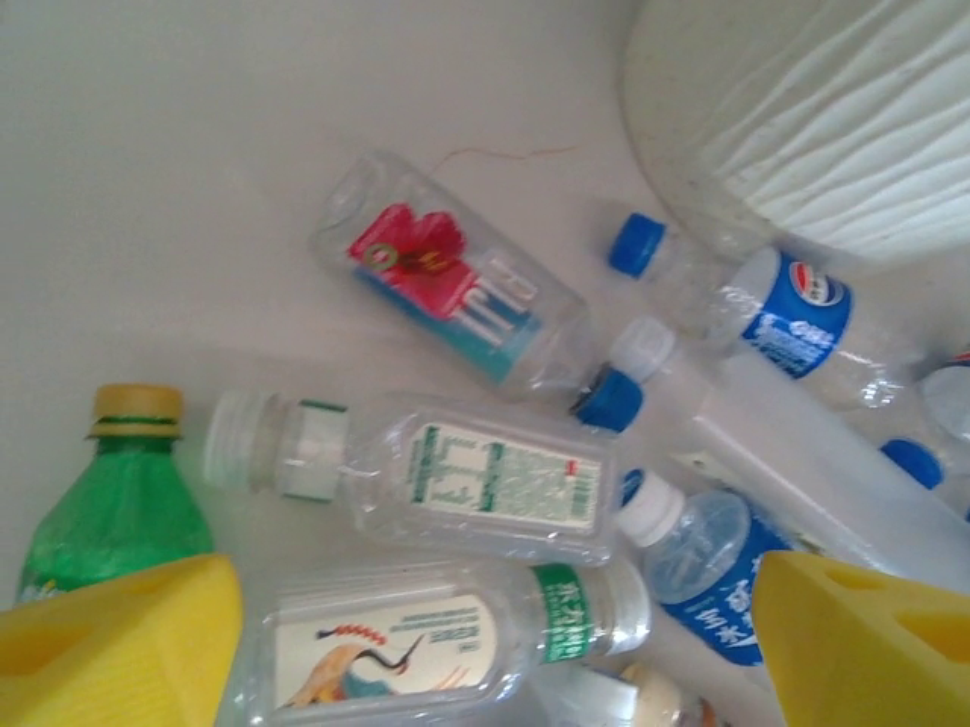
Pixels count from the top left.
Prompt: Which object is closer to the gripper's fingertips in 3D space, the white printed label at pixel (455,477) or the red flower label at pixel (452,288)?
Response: the white printed label

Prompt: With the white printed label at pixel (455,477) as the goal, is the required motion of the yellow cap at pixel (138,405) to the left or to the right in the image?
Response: right

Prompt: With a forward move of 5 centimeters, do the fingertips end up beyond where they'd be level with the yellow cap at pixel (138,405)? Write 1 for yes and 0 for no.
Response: 0

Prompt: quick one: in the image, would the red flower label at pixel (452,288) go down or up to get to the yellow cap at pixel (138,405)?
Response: down

